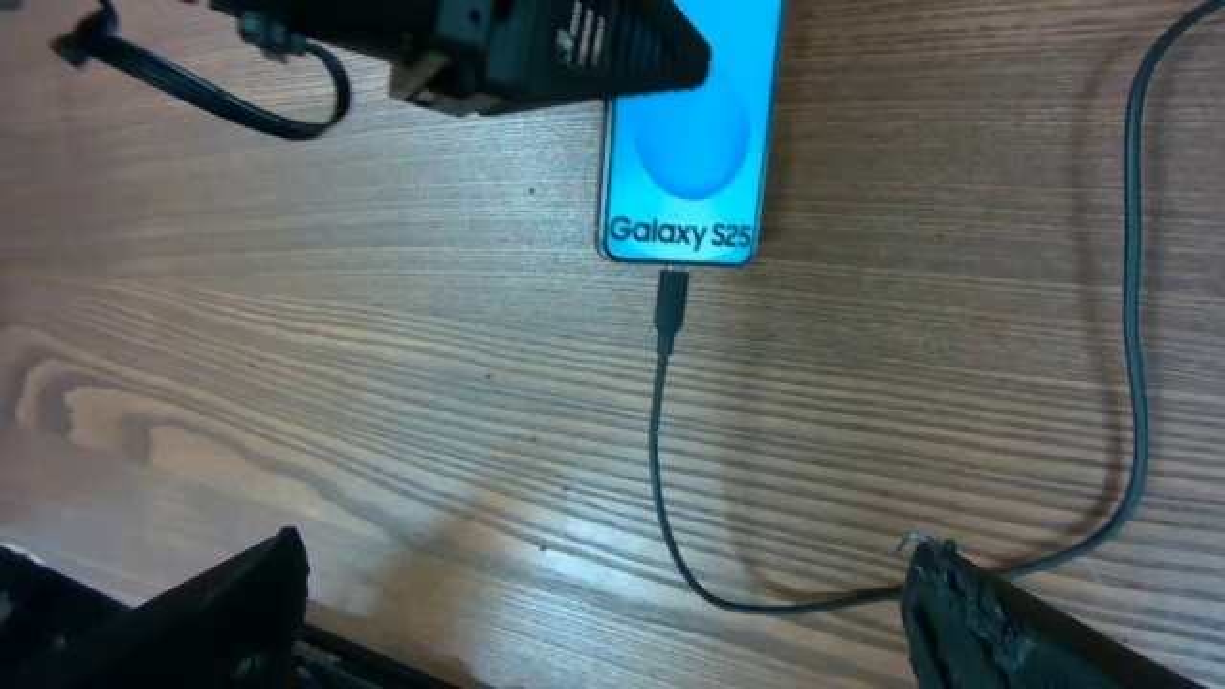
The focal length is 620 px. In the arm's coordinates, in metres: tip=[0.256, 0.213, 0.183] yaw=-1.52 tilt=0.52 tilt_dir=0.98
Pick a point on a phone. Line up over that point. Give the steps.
Phone: at (686, 142)
Spot straight below the gripper: (793, 373)
Gap right in the image ≈ -0.035 m
Gap up in the image ≈ 0.091 m
Image right, in the arm's axes = (cos(yaw), sin(yaw)) = (cos(-1.52), sin(-1.52)) = (0.051, -0.999)
Image up, in the arm's axes = (-sin(yaw), cos(yaw)) = (0.999, 0.051)
Move = gap right * image right + gap up * image up = -0.035 * (0.051, -0.999) + 0.091 * (0.999, 0.051) = (0.089, 0.040) m
Goal = tip + move = (0.256, 0.213) + (0.089, 0.040) = (0.345, 0.253) m
Length of the move = sqrt(0.089^2 + 0.040^2) = 0.098 m
Lined up to begin with (within 0.02 m)? 0.098 >= 0.02, so no
